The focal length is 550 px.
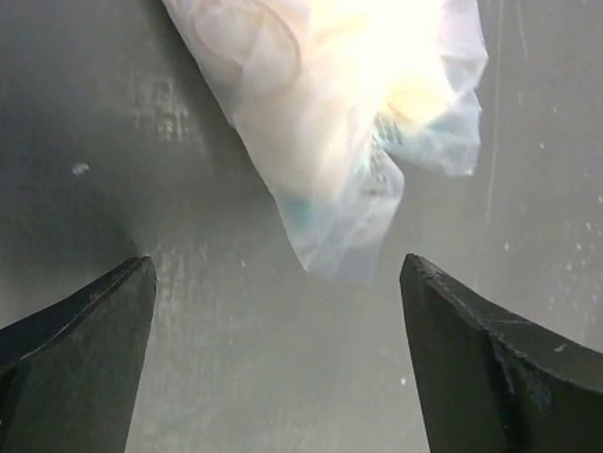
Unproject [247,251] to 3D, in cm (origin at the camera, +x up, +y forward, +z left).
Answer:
(-0.8, 17.3, 1.7)

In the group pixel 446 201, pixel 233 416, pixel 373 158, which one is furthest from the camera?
pixel 446 201

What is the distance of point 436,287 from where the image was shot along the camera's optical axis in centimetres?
12.0

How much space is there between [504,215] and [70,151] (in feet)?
0.62

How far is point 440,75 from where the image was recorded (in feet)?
0.53

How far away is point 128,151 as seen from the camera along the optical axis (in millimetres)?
140

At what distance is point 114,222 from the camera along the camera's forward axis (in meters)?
0.14

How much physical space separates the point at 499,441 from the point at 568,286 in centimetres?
24.7

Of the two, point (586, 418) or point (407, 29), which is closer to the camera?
point (586, 418)

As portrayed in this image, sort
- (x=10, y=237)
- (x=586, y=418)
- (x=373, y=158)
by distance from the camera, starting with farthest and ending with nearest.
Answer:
(x=373, y=158), (x=10, y=237), (x=586, y=418)

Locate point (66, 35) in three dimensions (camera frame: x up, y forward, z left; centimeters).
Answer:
(4.5, 12.3, 5.5)

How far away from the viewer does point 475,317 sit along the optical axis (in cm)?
10.2

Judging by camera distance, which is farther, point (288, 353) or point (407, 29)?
point (288, 353)

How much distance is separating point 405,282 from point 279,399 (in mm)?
81

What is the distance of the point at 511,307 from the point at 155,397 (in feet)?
0.60

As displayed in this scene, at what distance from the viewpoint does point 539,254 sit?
27.5cm

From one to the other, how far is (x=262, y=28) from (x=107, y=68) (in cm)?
4.0

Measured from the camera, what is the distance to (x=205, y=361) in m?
0.18

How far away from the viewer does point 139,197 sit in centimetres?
14.6

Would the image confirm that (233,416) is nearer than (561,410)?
No

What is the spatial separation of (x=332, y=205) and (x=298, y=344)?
0.229 feet

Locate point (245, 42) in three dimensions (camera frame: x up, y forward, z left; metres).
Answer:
(0.044, 0.127, 0.013)

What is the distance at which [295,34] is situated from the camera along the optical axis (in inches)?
5.06
